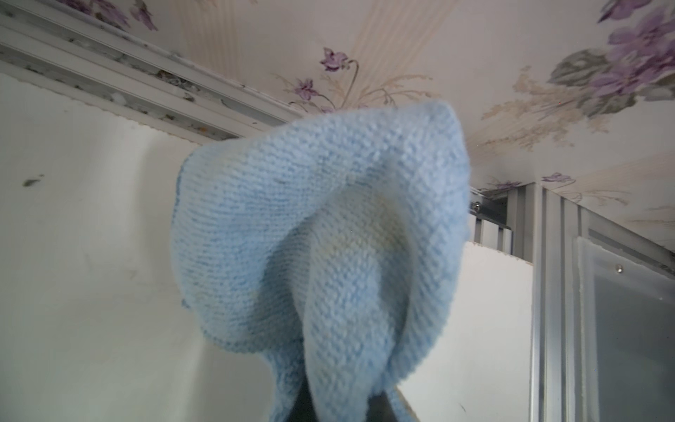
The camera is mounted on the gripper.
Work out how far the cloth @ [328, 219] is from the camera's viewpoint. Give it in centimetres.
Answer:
Approx. 6.7 centimetres
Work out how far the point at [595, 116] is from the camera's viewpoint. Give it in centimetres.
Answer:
Approx. 16.2 centimetres
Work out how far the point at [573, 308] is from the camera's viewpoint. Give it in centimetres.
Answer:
Approx. 23.4 centimetres
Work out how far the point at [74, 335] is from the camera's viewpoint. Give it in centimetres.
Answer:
Approx. 11.1 centimetres
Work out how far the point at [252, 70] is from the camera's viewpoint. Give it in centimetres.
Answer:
Approx. 19.0 centimetres
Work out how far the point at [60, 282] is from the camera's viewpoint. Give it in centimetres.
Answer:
Approx. 11.3 centimetres
